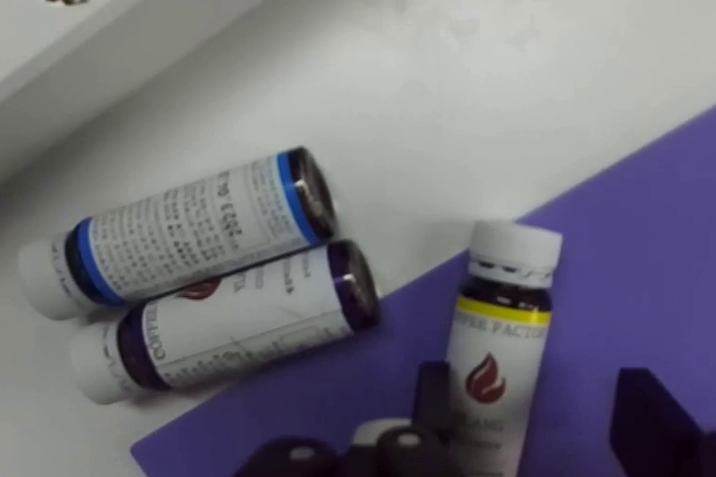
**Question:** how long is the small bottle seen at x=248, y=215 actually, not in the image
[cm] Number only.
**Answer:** 8.0

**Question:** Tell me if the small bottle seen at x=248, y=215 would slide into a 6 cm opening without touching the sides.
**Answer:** yes

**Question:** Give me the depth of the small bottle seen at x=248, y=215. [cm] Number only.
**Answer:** 16.3

